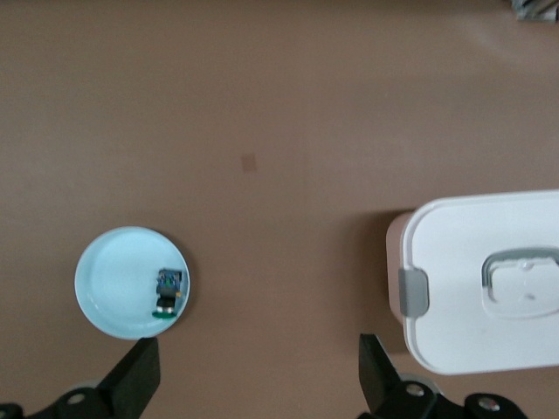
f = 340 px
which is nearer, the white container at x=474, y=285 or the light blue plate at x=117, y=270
The white container
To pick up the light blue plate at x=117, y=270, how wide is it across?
183 mm
